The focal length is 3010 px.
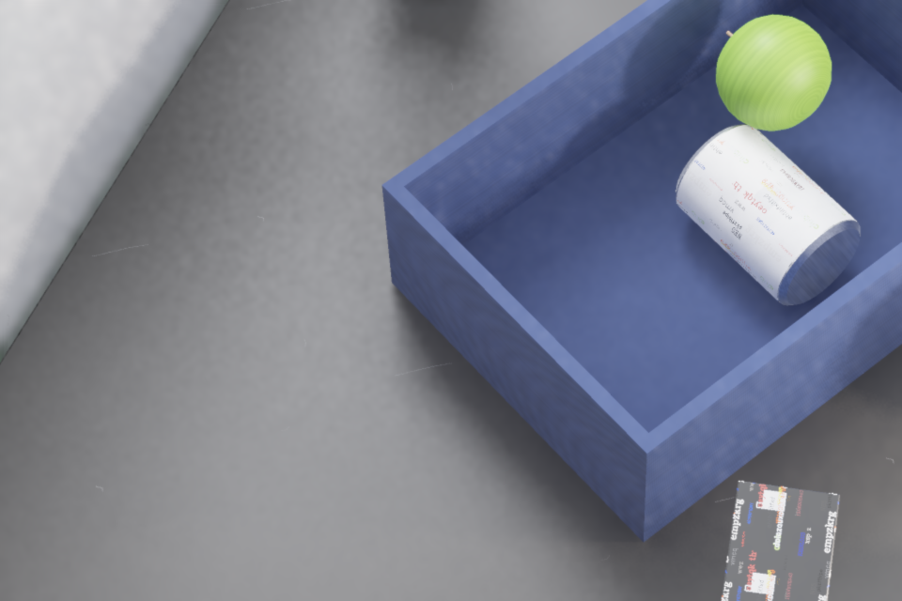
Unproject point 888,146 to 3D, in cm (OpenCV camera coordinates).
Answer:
(30.4, -10.7, 209.0)

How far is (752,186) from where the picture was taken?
199.0 cm

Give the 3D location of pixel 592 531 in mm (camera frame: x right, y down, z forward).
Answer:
(91, 149, 1946)

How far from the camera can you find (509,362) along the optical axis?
1948 mm

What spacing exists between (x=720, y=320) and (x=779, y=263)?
0.228ft

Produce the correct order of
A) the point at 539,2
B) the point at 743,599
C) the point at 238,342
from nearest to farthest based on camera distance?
the point at 743,599 < the point at 238,342 < the point at 539,2

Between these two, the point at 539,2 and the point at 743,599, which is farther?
the point at 539,2

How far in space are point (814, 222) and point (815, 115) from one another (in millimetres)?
156

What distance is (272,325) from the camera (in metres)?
2.036

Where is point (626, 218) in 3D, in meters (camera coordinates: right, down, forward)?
(0.120, -0.057, 2.067)

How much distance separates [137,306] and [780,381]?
0.448 m

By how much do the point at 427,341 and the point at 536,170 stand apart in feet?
0.467

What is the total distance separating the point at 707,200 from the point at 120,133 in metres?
0.418

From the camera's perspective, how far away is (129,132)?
2118 millimetres

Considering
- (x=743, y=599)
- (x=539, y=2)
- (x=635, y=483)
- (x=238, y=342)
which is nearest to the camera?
(x=743, y=599)

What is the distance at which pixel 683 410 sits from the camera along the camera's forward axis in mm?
1852

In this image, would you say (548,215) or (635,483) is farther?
(548,215)

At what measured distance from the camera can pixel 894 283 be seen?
1.922 metres

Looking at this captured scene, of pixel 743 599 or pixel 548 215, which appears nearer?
pixel 743 599

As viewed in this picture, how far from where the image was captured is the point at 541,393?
1.932 metres

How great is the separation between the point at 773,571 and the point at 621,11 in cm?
60.1

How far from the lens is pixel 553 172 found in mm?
2076

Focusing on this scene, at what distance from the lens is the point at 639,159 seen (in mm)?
2092
